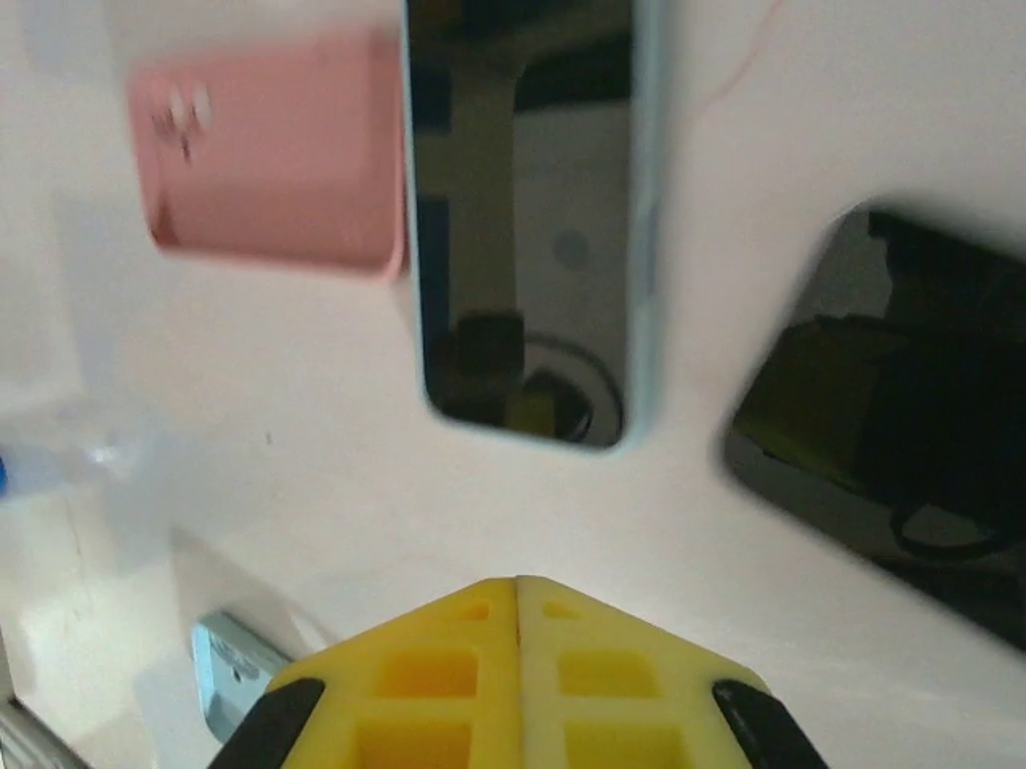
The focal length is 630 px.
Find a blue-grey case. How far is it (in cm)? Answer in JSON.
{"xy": [241, 657], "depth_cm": 29.8}
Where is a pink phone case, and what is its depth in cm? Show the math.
Pixel: (273, 161)
Opposite edges: (264, 44), (271, 262)
Size in the image = √((271 - 264)² + (262 - 44)²) = 218 px
True size ≈ 7.7 cm
Depth = focal length × true size / size in the image = 630 × 7.7 / 218 = 22.3 cm
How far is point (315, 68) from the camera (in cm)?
21.2
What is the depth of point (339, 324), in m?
0.229
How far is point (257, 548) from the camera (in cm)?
28.9
